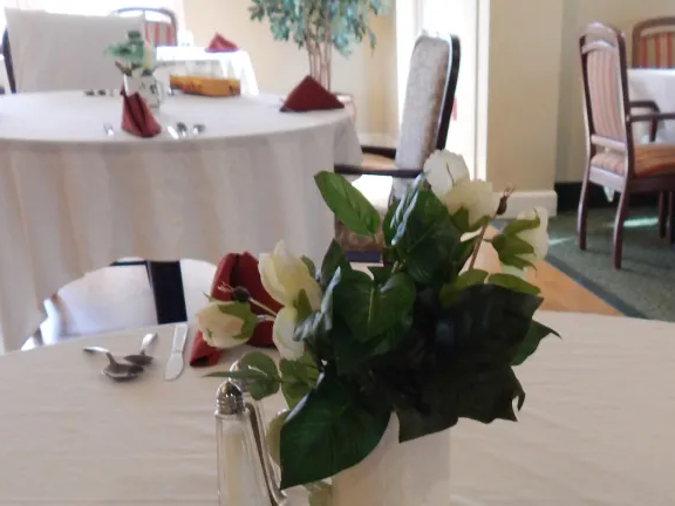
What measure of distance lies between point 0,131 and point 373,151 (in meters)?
1.15

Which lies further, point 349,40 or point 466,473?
point 349,40

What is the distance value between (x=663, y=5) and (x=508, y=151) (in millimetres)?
1214

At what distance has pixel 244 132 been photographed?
6.62 feet

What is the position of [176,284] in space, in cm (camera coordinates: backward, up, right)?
(-240, -9, -48)

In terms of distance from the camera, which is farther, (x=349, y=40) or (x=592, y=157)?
(x=349, y=40)

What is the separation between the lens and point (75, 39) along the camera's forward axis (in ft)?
10.8

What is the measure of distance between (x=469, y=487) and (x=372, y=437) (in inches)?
8.8

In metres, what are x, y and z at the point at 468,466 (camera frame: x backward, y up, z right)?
(-0.69, -0.19, 0.11)

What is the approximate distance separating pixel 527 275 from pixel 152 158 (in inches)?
59.7

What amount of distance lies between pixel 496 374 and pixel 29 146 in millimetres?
1656

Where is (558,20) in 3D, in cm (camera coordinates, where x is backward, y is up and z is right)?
(-392, 115, 110)

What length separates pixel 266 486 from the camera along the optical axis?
0.58m

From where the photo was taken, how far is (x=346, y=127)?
2.33 meters

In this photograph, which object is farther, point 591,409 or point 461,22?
point 461,22

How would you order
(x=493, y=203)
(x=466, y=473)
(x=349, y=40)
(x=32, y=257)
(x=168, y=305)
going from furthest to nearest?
(x=349, y=40) → (x=168, y=305) → (x=32, y=257) → (x=466, y=473) → (x=493, y=203)

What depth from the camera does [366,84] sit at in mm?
6325

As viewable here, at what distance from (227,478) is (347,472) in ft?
0.32

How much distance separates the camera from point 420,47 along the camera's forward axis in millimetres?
2450

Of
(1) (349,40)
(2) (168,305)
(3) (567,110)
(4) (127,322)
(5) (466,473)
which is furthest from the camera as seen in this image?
(1) (349,40)

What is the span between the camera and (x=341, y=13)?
546 cm

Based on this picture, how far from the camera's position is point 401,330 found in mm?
453

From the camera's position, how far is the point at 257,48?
6.09 m
